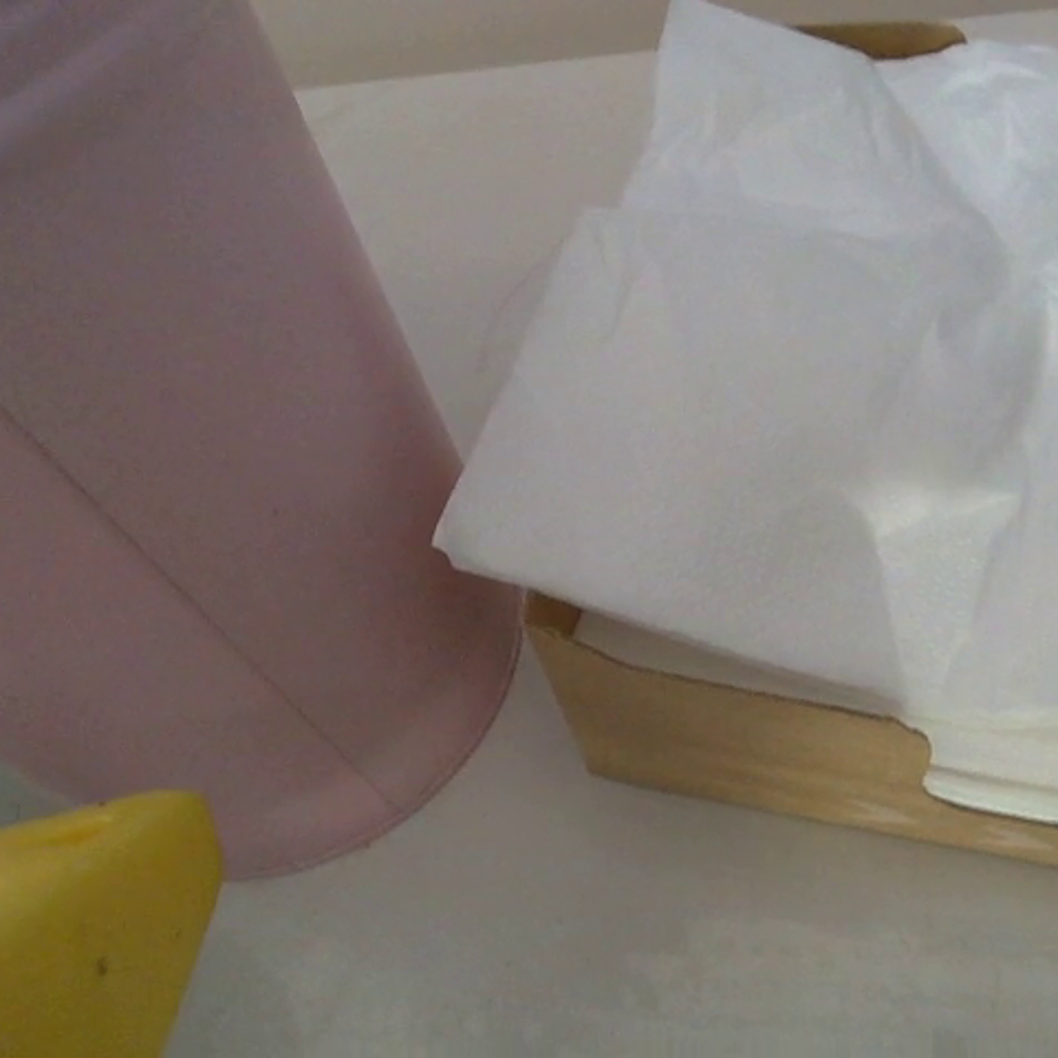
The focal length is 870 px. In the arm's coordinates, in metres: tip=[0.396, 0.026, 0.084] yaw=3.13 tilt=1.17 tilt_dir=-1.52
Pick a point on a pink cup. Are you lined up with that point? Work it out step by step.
Pink cup: pixel (192, 457)
Spot straight below the gripper: (700, 988)
Gap right in the picture ≈ -0.050 m
Gap up in the picture ≈ 0.037 m
Picture right, in the arm's axes = (cos(yaw), sin(yaw)) = (cos(3.13), sin(3.13)) = (-1.000, 0.012)
Picture up, in the arm's axes = (-sin(yaw), cos(yaw)) = (-0.012, -1.000)
Move = gap right · picture right + gap up · picture up = -0.050 · (-1.000, 0.012) + 0.037 · (-0.012, -1.000) = (0.050, -0.038) m
New position = tip + move = (0.396, 0.026) + (0.050, -0.038) = (0.446, -0.012) m
Distance to move = √(0.050² + (-0.038)²) = 0.063 m
Lined up (within 0.02 m)? 0.063 ≥ 0.02, so no
